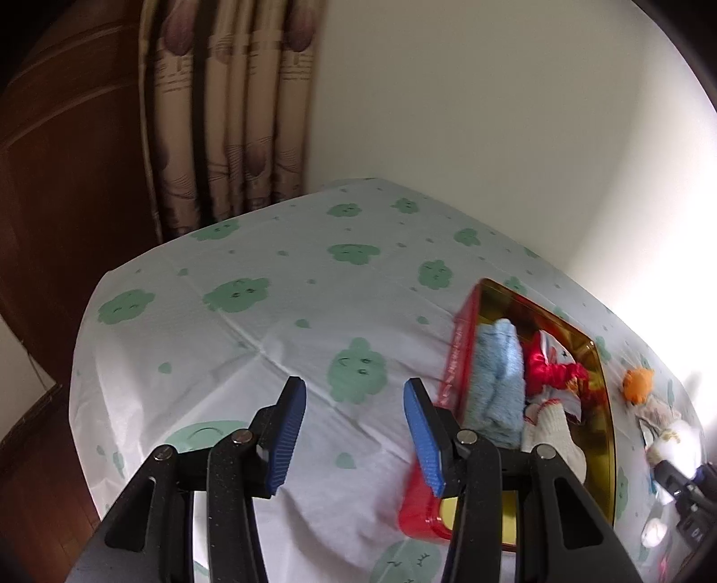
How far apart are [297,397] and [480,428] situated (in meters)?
0.135

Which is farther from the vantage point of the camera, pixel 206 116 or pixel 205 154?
pixel 205 154

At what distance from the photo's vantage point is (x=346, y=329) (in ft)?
0.789

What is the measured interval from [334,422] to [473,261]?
0.319 metres

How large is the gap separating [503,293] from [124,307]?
15.02 inches

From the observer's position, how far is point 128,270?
235 mm

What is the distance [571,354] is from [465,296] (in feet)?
0.511

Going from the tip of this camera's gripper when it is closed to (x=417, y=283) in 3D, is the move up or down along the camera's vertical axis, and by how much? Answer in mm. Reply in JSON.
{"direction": "up", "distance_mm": 66}

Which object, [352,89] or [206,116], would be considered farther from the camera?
[352,89]

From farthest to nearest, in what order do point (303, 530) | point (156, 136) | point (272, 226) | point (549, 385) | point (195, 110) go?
point (195, 110) → point (156, 136) → point (272, 226) → point (549, 385) → point (303, 530)

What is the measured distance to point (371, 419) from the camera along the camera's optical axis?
0.594ft

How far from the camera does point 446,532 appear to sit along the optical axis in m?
0.094

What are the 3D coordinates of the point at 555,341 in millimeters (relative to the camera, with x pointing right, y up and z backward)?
(212, -33, -230)

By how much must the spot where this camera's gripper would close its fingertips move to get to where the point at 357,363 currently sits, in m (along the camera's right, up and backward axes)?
(0.004, -0.008, -0.085)

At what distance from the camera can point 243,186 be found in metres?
0.624

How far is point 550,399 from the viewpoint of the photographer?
17.0cm

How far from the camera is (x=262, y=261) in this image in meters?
0.286

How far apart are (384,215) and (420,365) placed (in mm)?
281

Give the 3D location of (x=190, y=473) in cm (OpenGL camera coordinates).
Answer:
(-4.8, -4.8, -6.0)

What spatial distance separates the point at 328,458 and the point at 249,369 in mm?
85

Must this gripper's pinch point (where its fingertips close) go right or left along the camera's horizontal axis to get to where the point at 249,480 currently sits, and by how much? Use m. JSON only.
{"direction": "left", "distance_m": 0.028}

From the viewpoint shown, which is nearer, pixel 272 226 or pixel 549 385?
pixel 549 385

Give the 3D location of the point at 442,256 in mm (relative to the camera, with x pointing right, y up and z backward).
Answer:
(126, 75, -370)

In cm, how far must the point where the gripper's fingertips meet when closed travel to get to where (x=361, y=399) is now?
6.7

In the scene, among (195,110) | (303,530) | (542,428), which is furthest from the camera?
(195,110)

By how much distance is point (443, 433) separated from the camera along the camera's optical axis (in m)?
0.077

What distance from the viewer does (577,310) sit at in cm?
35.1
